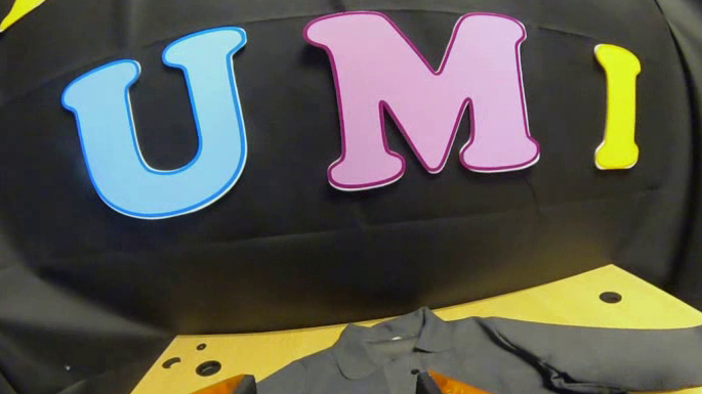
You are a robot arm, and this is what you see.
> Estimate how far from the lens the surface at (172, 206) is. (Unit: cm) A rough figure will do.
48
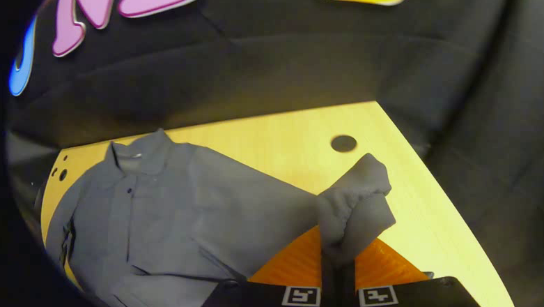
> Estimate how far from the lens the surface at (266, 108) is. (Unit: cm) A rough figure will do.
46
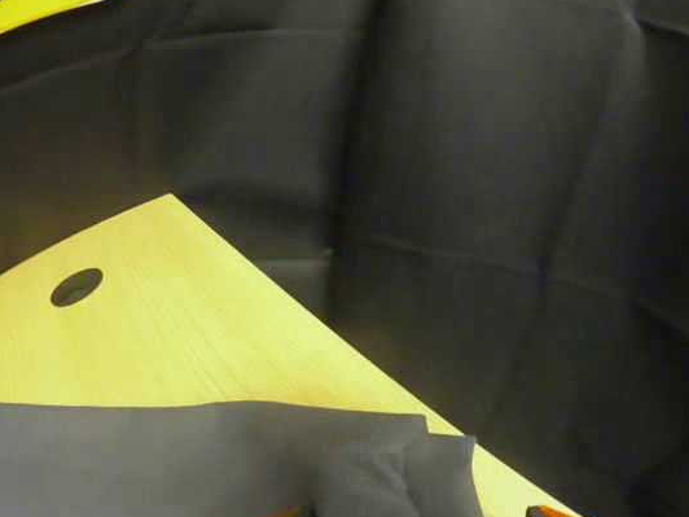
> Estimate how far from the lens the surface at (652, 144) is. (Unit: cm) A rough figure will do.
35
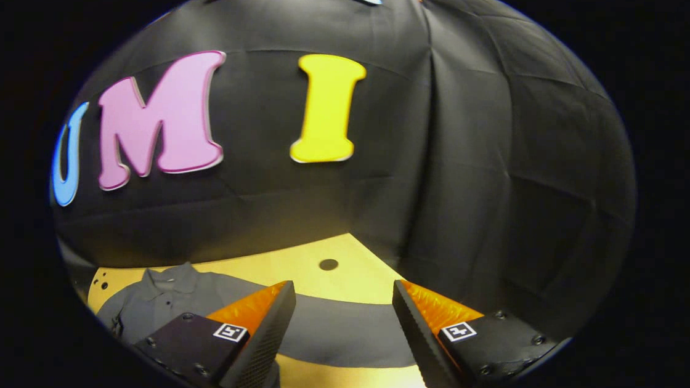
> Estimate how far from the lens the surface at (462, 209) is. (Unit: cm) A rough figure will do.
55
